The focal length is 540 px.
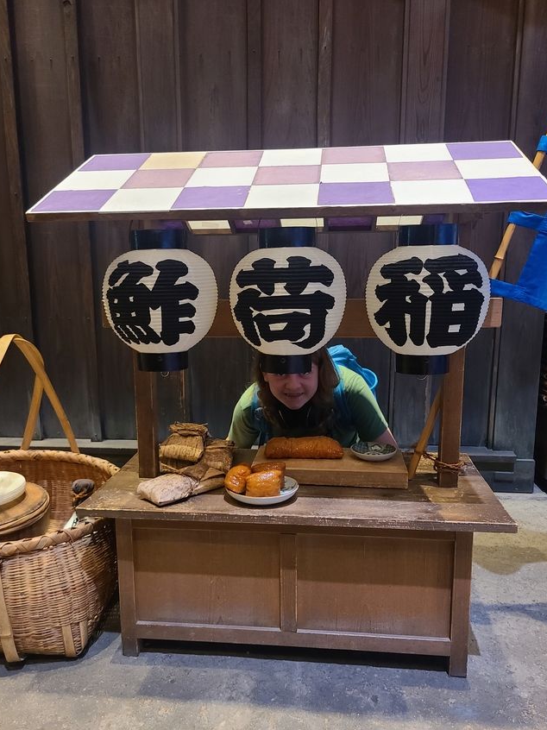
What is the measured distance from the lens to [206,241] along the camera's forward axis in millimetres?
4511

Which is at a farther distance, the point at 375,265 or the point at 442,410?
the point at 442,410

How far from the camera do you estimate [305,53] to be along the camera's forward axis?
4203 millimetres

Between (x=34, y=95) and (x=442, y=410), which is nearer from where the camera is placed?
(x=442, y=410)

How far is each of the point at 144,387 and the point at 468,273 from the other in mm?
1579

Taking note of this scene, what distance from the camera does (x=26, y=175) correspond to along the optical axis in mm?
4514

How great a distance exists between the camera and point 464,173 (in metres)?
2.19

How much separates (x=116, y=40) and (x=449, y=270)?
3710mm

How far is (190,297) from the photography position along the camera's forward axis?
2.20 meters

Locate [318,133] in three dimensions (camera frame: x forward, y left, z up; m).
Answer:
(4.25, -0.36, 1.83)

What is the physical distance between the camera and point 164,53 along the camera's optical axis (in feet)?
13.9

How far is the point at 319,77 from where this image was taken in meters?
4.18

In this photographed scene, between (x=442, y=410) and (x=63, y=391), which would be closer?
(x=442, y=410)

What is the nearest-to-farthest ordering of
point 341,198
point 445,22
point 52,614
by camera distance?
point 341,198, point 52,614, point 445,22

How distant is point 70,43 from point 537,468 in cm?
527

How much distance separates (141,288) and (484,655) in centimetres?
231

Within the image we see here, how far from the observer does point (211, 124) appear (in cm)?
434

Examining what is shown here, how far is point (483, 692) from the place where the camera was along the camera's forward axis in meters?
2.31

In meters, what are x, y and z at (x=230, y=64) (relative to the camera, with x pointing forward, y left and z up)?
(4.25, 0.34, 2.38)

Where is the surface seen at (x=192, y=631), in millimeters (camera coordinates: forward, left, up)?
(2524, 381, -1256)

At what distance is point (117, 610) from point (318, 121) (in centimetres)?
372

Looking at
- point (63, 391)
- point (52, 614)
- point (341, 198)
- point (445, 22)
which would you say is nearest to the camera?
point (341, 198)

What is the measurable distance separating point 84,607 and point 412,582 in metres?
1.51
